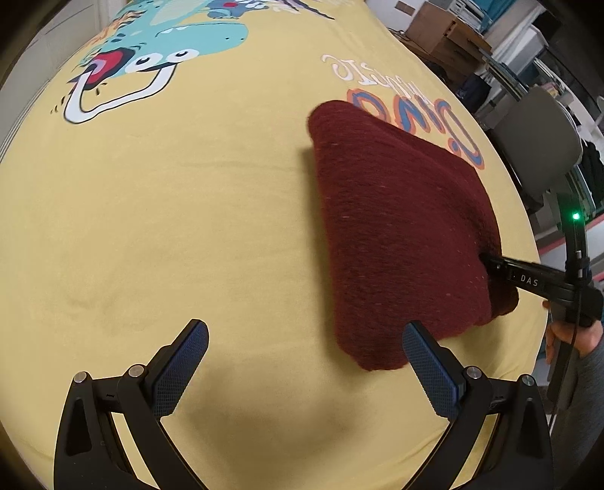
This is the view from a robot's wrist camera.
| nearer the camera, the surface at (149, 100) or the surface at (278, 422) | The surface at (278, 422) |
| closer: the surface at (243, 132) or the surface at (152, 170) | The surface at (152, 170) |
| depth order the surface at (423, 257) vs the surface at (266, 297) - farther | The surface at (266, 297) |
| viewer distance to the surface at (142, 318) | 161 mm |
